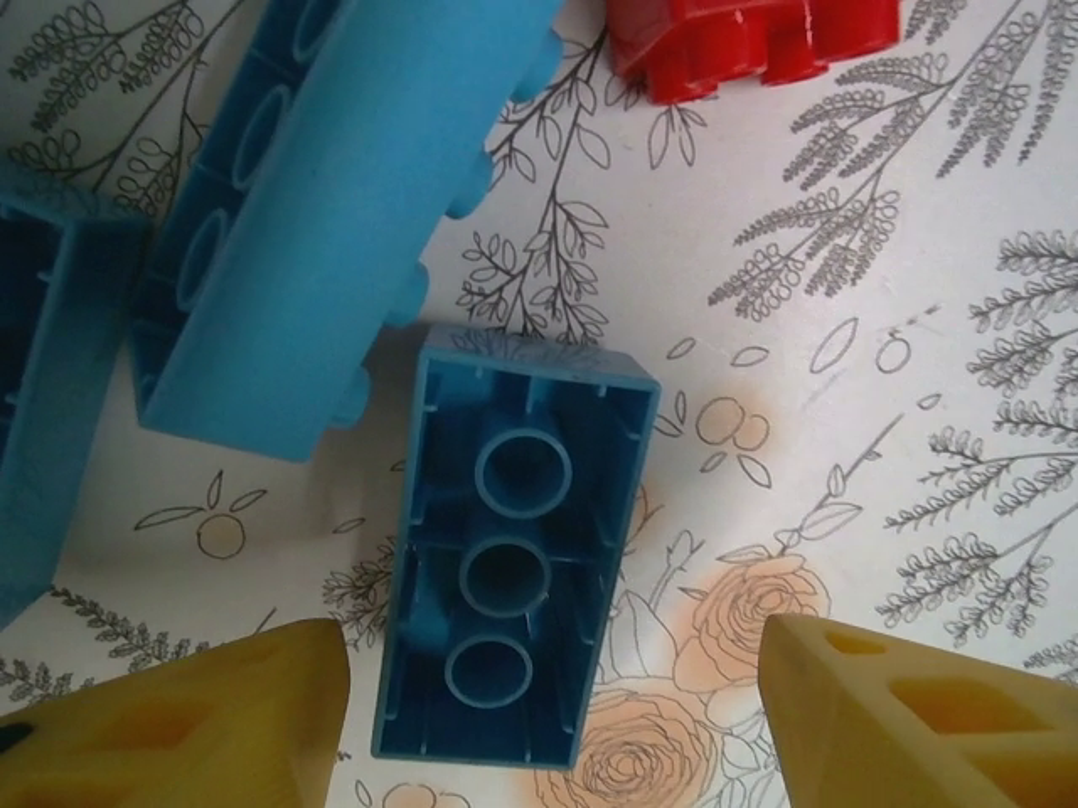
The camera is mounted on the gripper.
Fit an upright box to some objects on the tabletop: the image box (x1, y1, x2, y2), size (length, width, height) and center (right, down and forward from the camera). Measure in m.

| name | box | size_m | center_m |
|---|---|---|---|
| blue toy brick | [372, 327, 660, 768] | [0.064, 0.031, 0.024] | [-0.006, 0.021, 0.103] |

